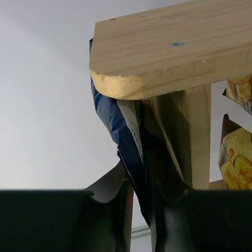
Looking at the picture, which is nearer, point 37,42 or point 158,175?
point 158,175

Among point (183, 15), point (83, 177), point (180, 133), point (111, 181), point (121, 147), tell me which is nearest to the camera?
point (111, 181)

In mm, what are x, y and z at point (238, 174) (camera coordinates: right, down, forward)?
(196, 85, 349)

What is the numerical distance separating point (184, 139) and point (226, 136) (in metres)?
0.288

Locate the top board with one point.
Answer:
[199,34]

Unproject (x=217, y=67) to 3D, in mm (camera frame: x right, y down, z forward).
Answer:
(49, -32, 109)

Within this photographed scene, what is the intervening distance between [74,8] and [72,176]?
1.567 ft

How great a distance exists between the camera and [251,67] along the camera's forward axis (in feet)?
0.362

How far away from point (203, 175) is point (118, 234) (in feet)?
0.370

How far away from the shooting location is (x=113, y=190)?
0.081 metres

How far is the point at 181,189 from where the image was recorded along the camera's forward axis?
0.079 m

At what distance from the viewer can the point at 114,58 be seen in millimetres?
138

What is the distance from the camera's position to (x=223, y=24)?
151 millimetres

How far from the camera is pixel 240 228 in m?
0.029

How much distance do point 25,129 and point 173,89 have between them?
0.548 meters

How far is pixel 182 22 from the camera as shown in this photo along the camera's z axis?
183mm

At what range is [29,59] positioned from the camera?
1.550 feet

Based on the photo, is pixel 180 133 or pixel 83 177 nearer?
pixel 180 133
